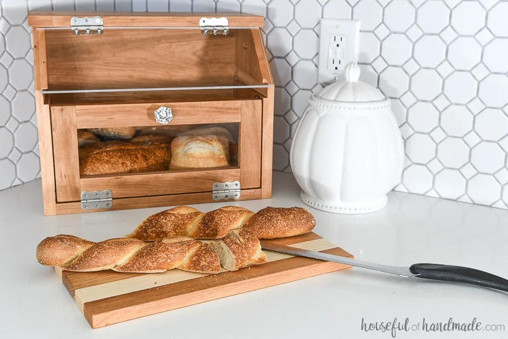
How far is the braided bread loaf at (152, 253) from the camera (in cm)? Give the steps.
Endpoints: (36, 257), (261, 250)
Real size ≈ 34.1 cm
Size in the image = √((261 − 36)² + (257 − 250)²) = 225 px
Focal length ≈ 540 px
Distance = focal length × real size ÷ size in the image = 540 × 34.1 ÷ 225 = 81.8 cm
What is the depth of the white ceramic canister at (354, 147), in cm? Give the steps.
Endpoints: (349, 62), (348, 214)
Real size ≈ 32.2 cm
Size in the image = √((349 − 348)² + (214 − 62)²) = 152 px
Distance = focal length × real size ÷ size in the image = 540 × 32.2 ÷ 152 = 114.4 cm
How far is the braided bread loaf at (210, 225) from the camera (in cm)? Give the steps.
Endpoints: (137, 226), (316, 223)
Real size ≈ 31.6 cm
Size in the image = √((316 − 137)² + (226 − 223)²) = 179 px
Distance = focal length × real size ÷ size in the image = 540 × 31.6 ÷ 179 = 95.3 cm
